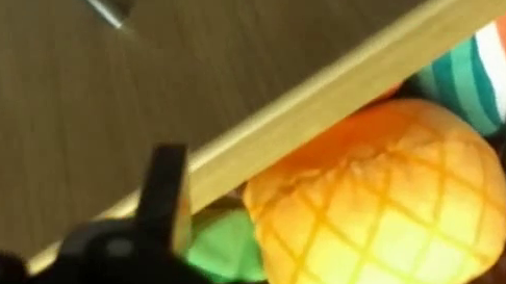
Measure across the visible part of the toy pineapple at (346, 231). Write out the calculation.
Actual size ≈ 9.8 cm
Opposite edges: (264, 273), (497, 156)
Size in pixels = sqrt((497 - 264)^2 + (273 - 156)^2) = 261 px
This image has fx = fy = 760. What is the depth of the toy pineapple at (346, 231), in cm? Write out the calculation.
Depth = focal length * actual size / size in pixels = 760 * 9.8 / 261 = 28.5 cm
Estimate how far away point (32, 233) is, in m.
0.231
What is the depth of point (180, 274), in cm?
10.6
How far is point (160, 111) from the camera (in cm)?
23.1
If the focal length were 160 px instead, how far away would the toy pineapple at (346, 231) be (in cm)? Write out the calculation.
Depth = focal length * actual size / size in pixels = 160 * 9.8 / 261 = 6.0 cm
